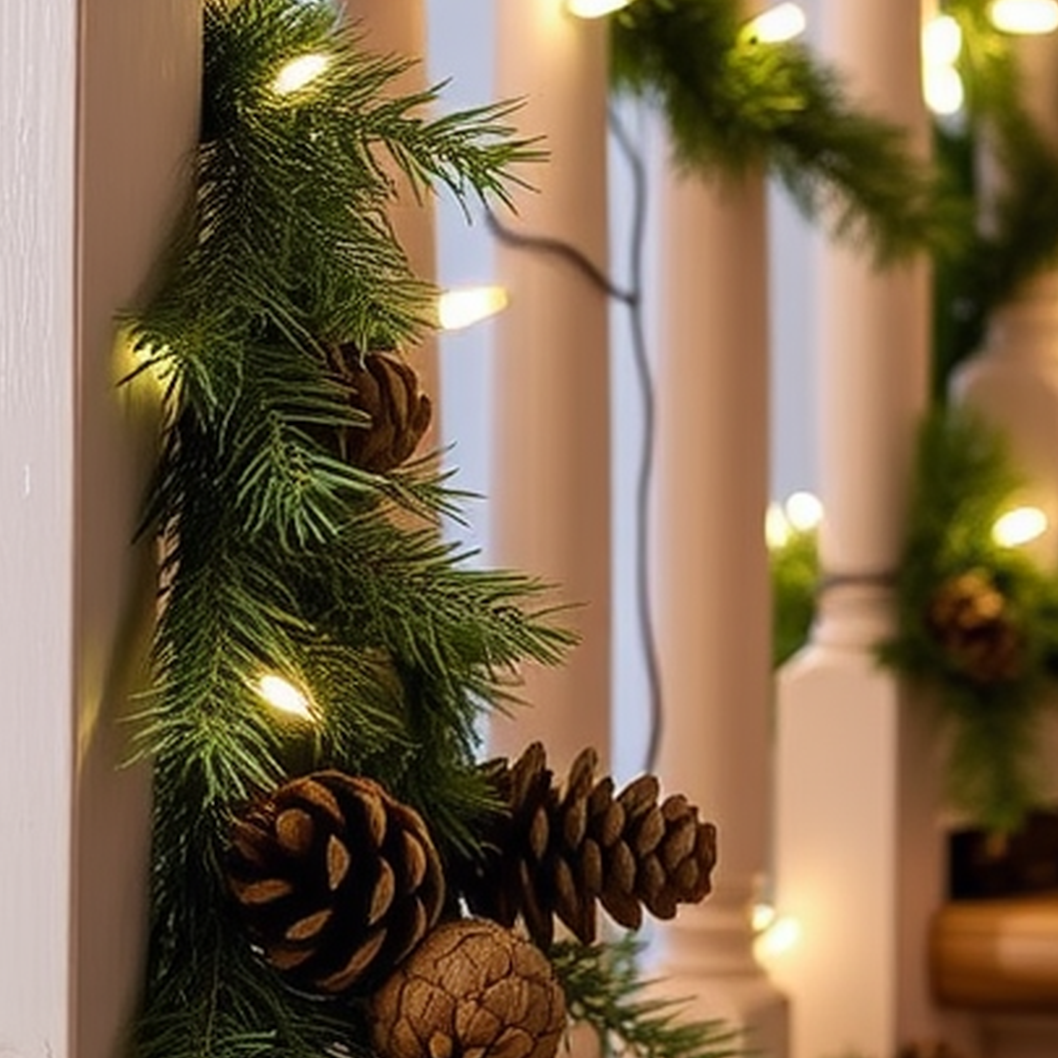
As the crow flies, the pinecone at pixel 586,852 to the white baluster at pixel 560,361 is 0.25 meters.
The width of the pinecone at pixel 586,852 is 0.05 meters.
